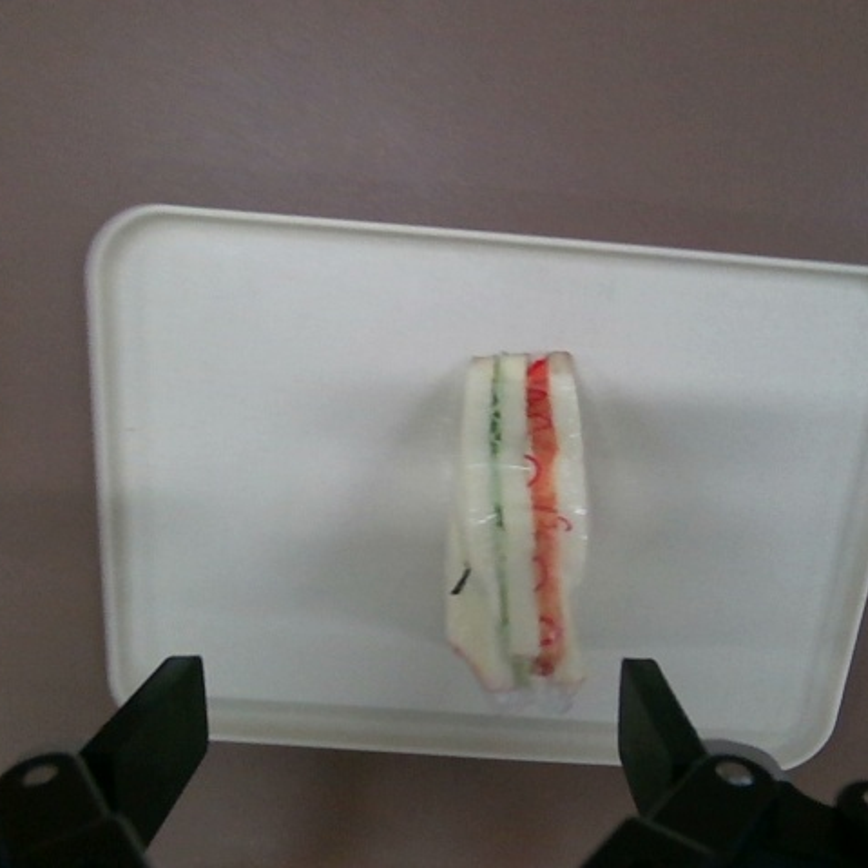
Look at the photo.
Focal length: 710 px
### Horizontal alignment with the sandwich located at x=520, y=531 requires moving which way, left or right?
right

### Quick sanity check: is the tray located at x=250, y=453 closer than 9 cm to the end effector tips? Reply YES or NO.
NO

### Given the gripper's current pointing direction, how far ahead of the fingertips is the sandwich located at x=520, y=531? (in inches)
4.2 in

